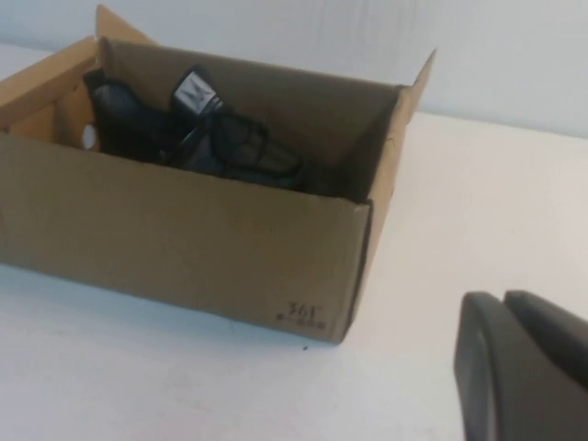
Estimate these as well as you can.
width of the white tongue tag in scene ... 3 centimetres
